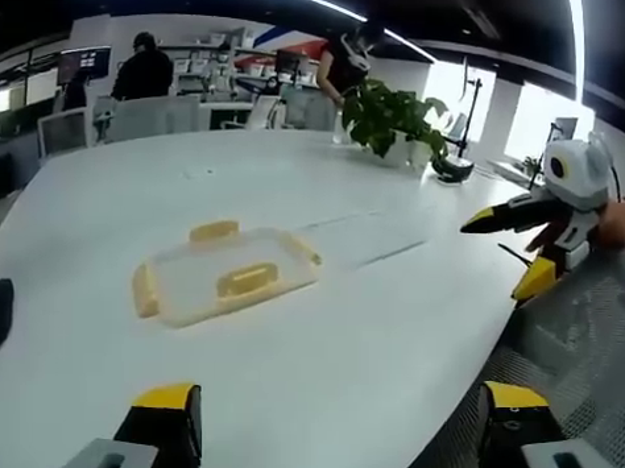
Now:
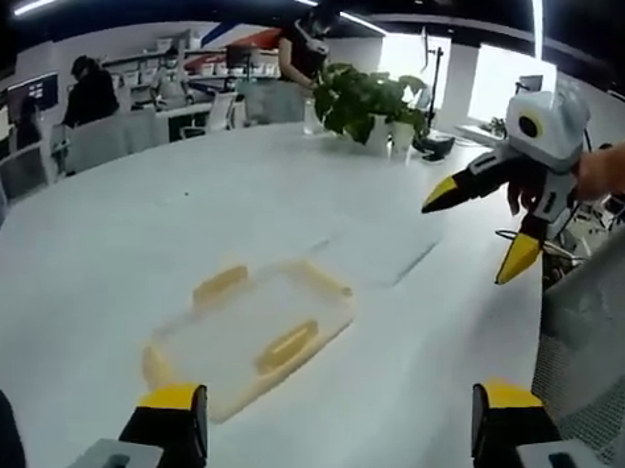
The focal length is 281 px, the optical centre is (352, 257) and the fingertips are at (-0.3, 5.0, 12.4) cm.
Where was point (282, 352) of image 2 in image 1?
[242, 282]
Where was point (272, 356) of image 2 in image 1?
[232, 282]
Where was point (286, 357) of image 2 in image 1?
[246, 288]
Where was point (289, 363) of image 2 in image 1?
[247, 294]
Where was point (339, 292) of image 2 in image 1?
[309, 256]
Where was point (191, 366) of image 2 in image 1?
[171, 283]
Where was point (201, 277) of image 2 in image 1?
[199, 224]
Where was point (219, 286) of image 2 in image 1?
[213, 233]
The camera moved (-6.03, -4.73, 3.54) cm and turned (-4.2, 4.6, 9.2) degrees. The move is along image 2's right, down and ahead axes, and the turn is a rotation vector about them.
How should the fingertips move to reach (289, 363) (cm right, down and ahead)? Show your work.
In image 1: (247, 294)
Lens distortion: small
Without the rotation = (247, 294) rotated by (4.2, -4.6, -9.2) degrees = (228, 293)
Parallax in y = 293 - 363 = -70 px
Pixels from centre = 293 - 257 = 36 px
Depth = (focal length × move down - pixels from centre × move ahead) / parallax = (281 × (-4.73) - 36 × 3.54) / (-70) = (-1329.13 - 127.44) / (-70) = -1456.57 / (-70) = 20.8 cm
Right of the camera ≈ -5.0 cm
Down from the camera ≈ 8.5 cm
From the fingertips = (right, down, depth) - fingertips = (-5.0, 8.5, 20.8) - (-0.3, 5.0, 12.4) = (-4.7, 3.5, 8.4) cm
Between the fingers? no
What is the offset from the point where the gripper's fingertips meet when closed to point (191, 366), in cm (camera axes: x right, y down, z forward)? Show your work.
In image 1: (171, 283)
Lens distortion: too large to triangulate
Depth ≈ 18.6 cm
Right of the camera ≈ -12.9 cm
Down from the camera ≈ 8.7 cm
From the fingertips = (right, down, depth) - fingertips = (-12.9, 8.7, 18.6) - (-0.3, 5.0, 12.4) = (-12.6, 3.7, 6.2) cm
Between the fingers? no
